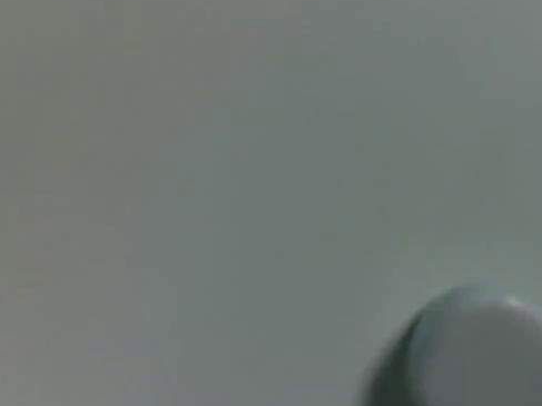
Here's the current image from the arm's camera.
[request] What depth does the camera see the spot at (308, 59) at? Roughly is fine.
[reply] 102 mm from the camera.
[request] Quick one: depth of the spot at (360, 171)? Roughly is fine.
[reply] I'd estimate 106 mm.
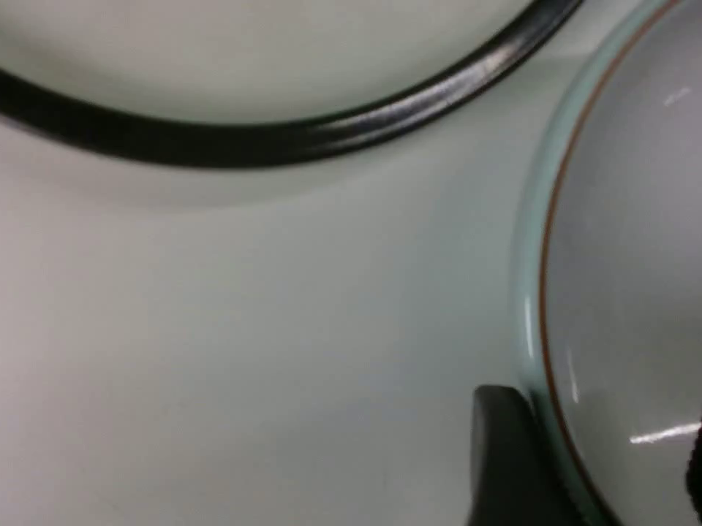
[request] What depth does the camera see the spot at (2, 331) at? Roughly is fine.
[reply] 127 mm from the camera.
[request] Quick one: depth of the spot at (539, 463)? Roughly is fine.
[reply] I'd estimate 91 mm.
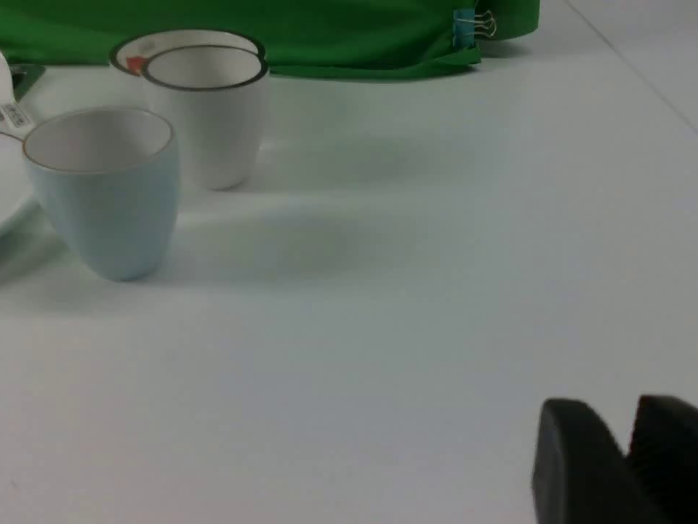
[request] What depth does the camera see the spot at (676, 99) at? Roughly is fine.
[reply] 583 mm from the camera.
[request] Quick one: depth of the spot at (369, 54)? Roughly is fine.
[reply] I'd estimate 600 mm.
